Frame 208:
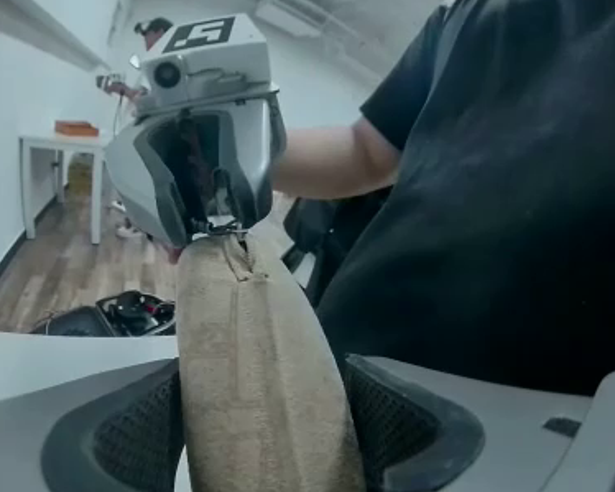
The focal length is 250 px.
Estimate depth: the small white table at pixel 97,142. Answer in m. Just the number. 1.26
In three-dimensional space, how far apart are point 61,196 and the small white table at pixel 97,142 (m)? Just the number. 1.13
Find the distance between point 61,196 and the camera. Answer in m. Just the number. 1.73
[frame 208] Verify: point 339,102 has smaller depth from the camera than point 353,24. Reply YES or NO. NO
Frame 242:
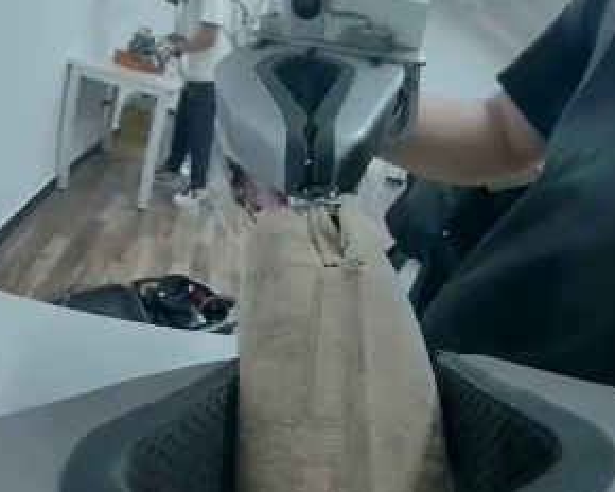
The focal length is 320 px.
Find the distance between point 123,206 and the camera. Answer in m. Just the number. 1.90
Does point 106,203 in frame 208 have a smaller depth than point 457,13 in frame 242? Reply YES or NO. YES
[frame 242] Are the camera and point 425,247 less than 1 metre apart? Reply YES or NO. YES
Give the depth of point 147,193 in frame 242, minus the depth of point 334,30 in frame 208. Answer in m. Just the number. -1.27
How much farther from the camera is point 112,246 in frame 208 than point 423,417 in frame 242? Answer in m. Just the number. 1.52
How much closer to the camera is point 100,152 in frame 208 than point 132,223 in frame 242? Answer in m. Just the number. 0.55
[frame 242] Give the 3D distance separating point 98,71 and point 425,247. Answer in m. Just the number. 1.83
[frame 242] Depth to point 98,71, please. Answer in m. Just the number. 1.43
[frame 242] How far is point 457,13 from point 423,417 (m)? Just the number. 4.71
